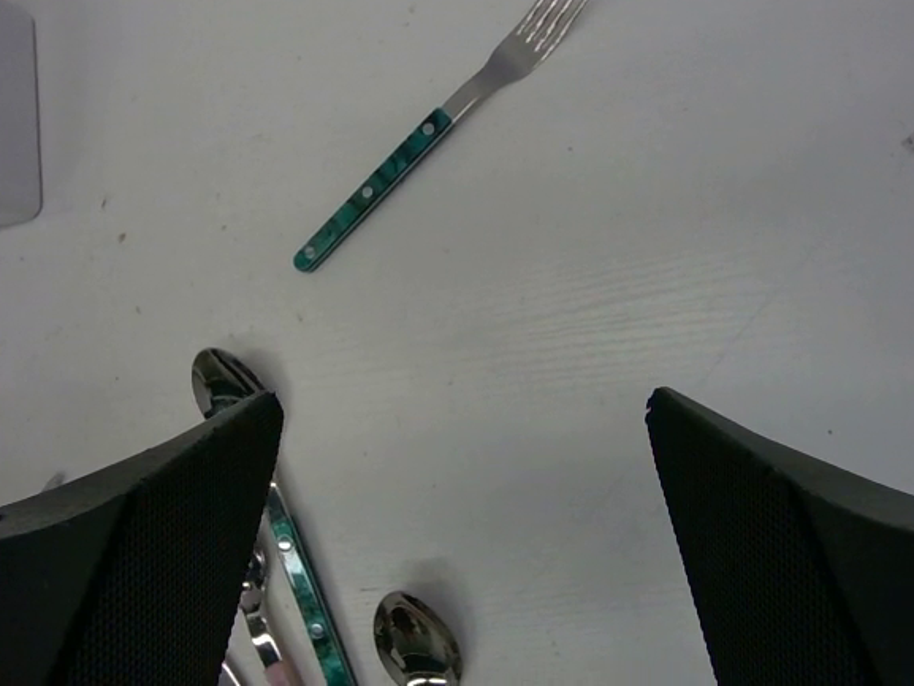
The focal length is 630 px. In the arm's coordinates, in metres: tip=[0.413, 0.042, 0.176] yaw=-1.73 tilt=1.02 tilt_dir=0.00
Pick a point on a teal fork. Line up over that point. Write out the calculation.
Teal fork: pixel (426, 124)
Spot straight below the gripper: (551, 392)
Gap right in the picture ≈ -0.062 m
Gap up in the picture ≈ 0.139 m
Picture right, in the arm's axes = (cos(yaw), sin(yaw)) = (cos(-1.73), sin(-1.73)) = (-0.159, -0.987)
Picture up, in the arm's axes = (-sin(yaw), cos(yaw)) = (0.987, -0.159)
Move = gap right × picture right + gap up × picture up = -0.062 × (-0.159, -0.987) + 0.139 × (0.987, -0.159) = (0.147, 0.039) m
New position = tip + move = (0.413, 0.042) + (0.147, 0.039) = (0.560, 0.081) m
Distance to move = √(0.147² + 0.039²) = 0.152 m
Lined up before moving (within 0.02 m)? 0.152 ≥ 0.02, so no
